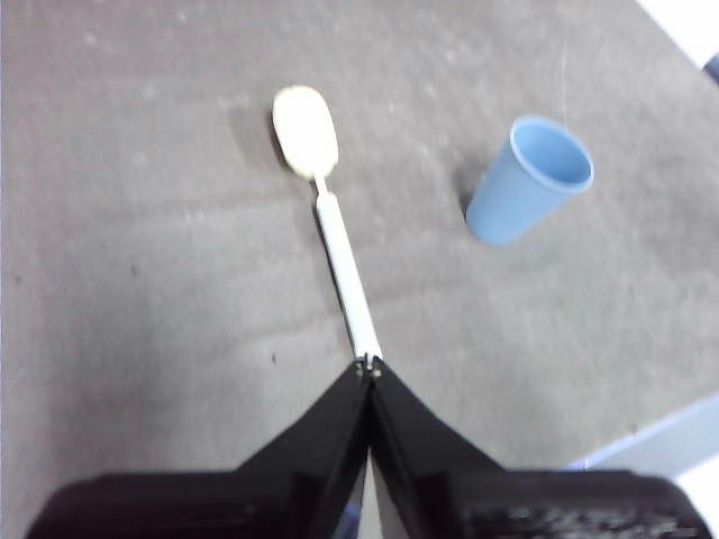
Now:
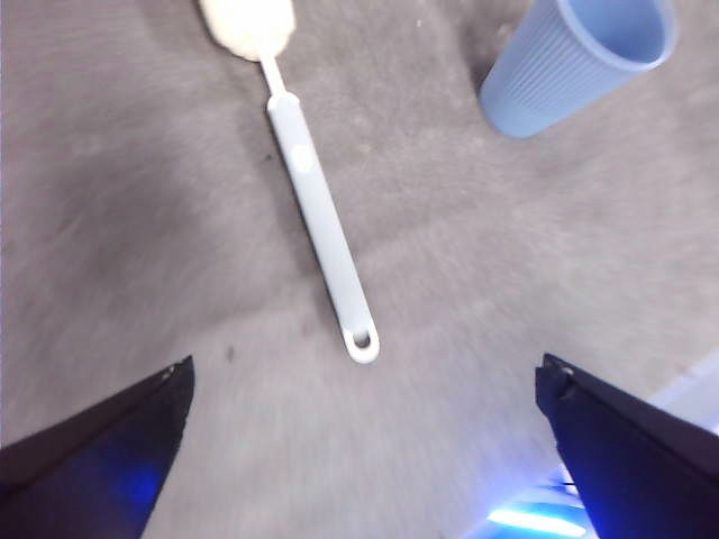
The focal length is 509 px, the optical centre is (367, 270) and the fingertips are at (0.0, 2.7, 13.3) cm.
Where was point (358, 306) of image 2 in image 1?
[369, 336]
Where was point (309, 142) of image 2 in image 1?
[342, 226]
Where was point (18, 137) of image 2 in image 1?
[149, 208]
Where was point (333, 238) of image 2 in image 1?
[354, 290]
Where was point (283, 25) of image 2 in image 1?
[331, 157]
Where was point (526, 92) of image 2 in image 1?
[496, 209]
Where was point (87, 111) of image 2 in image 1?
[196, 197]
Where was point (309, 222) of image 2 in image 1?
[338, 279]
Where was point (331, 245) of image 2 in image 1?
[353, 294]
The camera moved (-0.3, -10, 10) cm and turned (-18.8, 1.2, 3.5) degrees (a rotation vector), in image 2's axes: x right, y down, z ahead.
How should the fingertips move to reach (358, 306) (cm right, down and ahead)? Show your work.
In image 1: (369, 336)
Lens distortion: small
Without the rotation = (369, 336) rotated by (18.8, -1.2, -3.5) degrees = (357, 167)
Disparity in y = 167 - 306 = -139 px
Pixels from centre = 167 - 270 = -103 px
Depth = (focal length * move down - pixels from centre * move ahead) / disparity = (509 * (-10) - (-103) * 10) / (-139) = (-5090 - (-1030)) / (-139) = -4060 / (-139) = 29.2 cm
Right of the camera = (x - centre x) * depth / focal length = (358 - 367) * 29.2 / 509 = -0.5 cm
Down from the camera = (y - centre y) * depth / focal length = (306 - 270) * 29.2 / 509 = 2.1 cm
Offset = (right, down, depth) - fingertips = (-0.5, 2.1, 29.2) - (0.0, 2.7, 13.3) = (-0.5, -0.6, 15.9) cm
Between the fingers? no
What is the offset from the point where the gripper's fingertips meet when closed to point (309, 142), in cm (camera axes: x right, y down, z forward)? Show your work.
In image 1: (342, 226)
Lens distortion: small
Without the rotation = (342, 226) rotated by (18.8, -1.2, -3.5) degrees = (320, 48)
Disparity in y = 48 - 142 = -94 px
Pixels from centre = 48 - 270 = -222 px
Depth = (focal length * move down - pixels from centre * move ahead) / disparity = (509 * (-10) - (-222) * 10) / (-94) = (-5090 - (-2220)) / (-94) = -2870 / (-94) = 30.5 cm
Right of the camera = (x - centre x) * depth / focal length = (309 - 367) * 30.5 / 509 = -3.5 cm
Down from the camera = (y - centre y) * depth / focal length = (142 - 270) * 30.5 / 509 = -7.7 cm
Offset = (right, down, depth) - fingertips = (-3.5, -7.7, 30.5) - (0.0, 2.7, 13.3) = (-3.5, -10.4, 17.2) cm
Between the fingers? no
